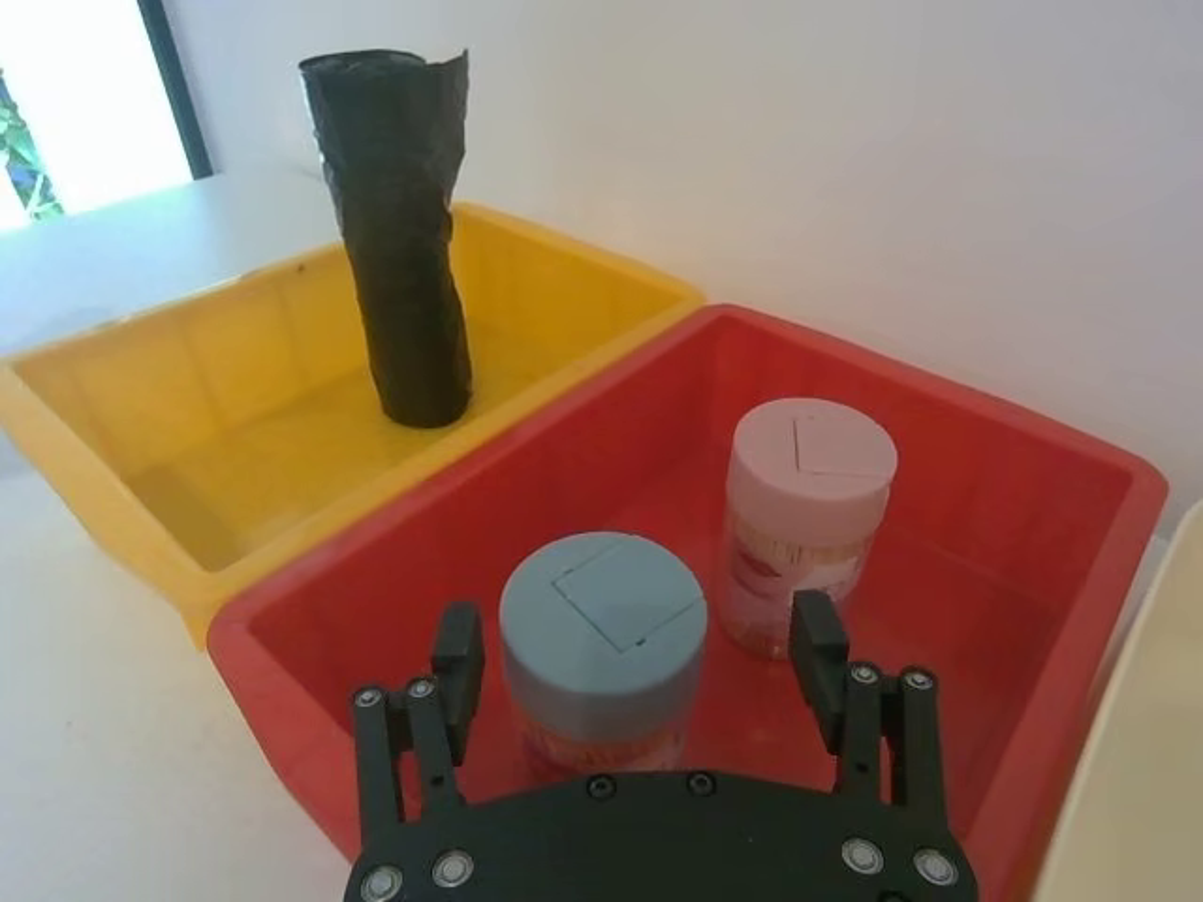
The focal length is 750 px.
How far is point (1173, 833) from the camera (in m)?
0.220
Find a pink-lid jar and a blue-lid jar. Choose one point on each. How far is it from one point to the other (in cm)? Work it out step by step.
Pink-lid jar: pixel (809, 517), depth ≈ 21.4 cm
Blue-lid jar: pixel (602, 649), depth ≈ 16.7 cm
Difference across the image ≈ 6.5 cm
Depth difference = 21.4 - 16.7 = 4.7 cm
Distance = √(difference across the image² + depth difference²) = √(6.5² + 4.7²) = 8.0 cm
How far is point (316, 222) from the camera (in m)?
0.565
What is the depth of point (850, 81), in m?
0.321
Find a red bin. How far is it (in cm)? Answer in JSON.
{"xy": [1053, 472], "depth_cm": 25.4}
